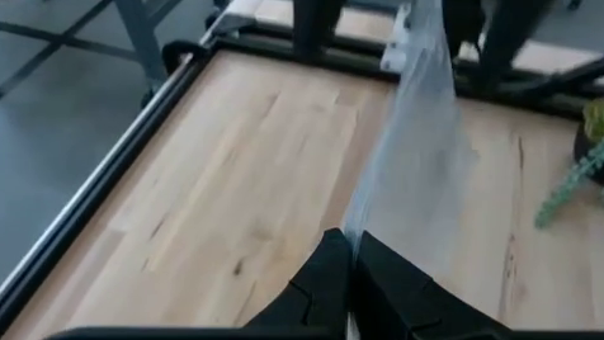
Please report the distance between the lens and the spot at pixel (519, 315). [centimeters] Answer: 42.1
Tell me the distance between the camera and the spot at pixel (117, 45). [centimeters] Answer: 216.6
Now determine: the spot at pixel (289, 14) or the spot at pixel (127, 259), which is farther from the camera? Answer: spot at pixel (289, 14)
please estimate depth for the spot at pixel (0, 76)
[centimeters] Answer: 203.9
